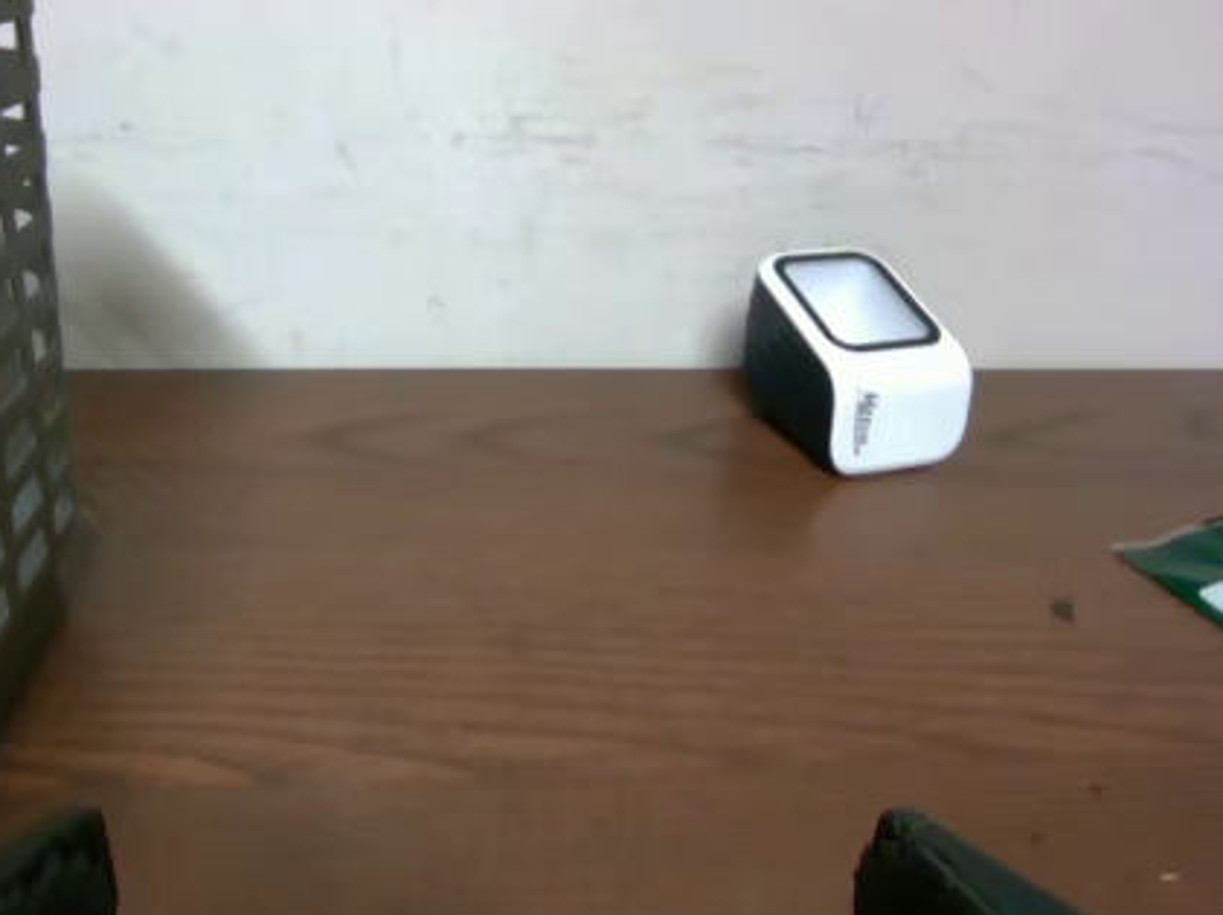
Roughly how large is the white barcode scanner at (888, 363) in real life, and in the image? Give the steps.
Real size: about 12.0 cm
Edges: (745, 363), (968, 363)
Size in the image = 968 - 745 = 223 px
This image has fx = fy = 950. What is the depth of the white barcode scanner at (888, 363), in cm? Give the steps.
Distance from the camera = focal length * real size / size in the image = 950 * 12.0 / 223 = 51.1 cm
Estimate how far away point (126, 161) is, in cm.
54.6
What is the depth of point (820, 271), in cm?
53.8
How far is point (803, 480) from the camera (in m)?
0.505
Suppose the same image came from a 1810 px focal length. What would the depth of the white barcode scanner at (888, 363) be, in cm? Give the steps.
Distance from the camera = focal length * real size / size in the image = 1810 * 12.0 / 223 = 97.4 cm
